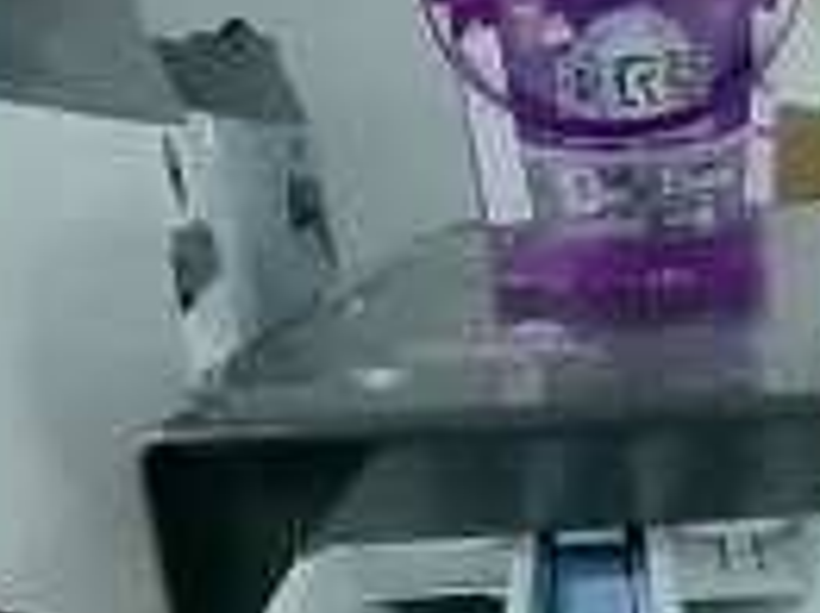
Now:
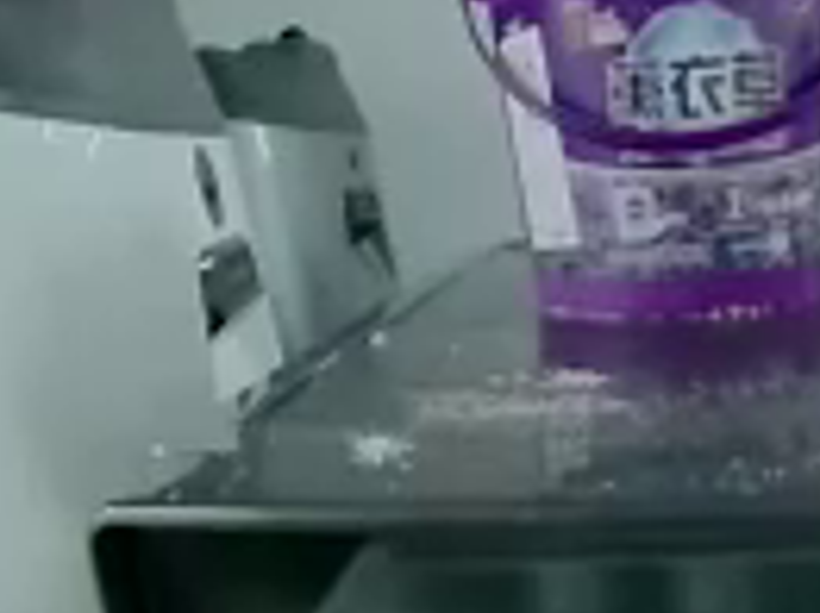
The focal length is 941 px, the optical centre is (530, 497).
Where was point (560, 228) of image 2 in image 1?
[514, 204]
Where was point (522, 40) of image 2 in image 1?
[480, 39]
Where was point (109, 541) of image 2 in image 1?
[154, 459]
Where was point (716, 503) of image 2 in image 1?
[660, 407]
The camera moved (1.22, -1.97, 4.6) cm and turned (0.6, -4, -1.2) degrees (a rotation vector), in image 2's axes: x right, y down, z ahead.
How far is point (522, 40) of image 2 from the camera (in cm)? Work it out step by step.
Same point in image 1: (480, 39)
Lens distortion: too large to triangulate
Depth by eye ≈ 33.8 cm
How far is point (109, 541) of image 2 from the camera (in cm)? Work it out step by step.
Same point in image 1: (154, 459)
Lens distortion: too large to triangulate
Depth by eye ≈ 20.7 cm
